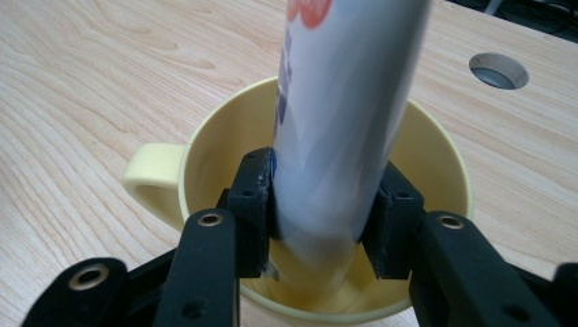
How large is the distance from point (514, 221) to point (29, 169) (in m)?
0.332

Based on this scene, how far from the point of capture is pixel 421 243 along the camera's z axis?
0.230ft

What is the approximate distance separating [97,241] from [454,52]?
331 mm

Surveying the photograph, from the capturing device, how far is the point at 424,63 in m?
0.271

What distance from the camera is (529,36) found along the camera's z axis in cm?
29.3

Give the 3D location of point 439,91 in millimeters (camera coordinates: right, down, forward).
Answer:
(129, -61, 252)

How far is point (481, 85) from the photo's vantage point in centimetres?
25.5

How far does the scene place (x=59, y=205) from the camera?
0.640 feet

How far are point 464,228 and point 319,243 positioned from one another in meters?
0.035

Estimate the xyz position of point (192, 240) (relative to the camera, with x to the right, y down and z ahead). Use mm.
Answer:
(-21, 17, 64)

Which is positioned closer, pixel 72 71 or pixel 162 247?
pixel 162 247

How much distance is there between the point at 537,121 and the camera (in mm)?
233

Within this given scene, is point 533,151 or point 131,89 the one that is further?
point 131,89

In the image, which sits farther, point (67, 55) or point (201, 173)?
point (67, 55)

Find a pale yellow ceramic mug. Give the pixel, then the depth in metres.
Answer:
(436, 149), 0.085 metres

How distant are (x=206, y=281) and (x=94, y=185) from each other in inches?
7.50

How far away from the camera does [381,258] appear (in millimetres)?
80

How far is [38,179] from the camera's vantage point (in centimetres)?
20.6
